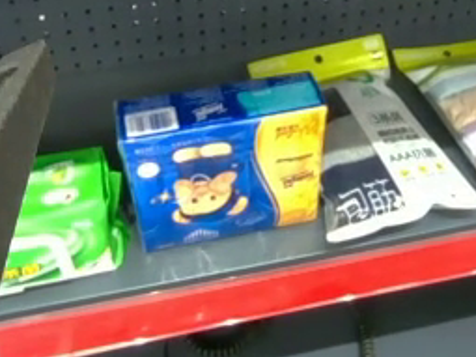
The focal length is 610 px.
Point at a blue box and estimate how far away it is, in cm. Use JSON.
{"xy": [221, 154], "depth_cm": 47.5}
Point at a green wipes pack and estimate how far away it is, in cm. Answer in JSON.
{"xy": [53, 236], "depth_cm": 46.3}
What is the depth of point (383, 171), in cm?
55.8
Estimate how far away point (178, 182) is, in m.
0.483
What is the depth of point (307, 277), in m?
0.533
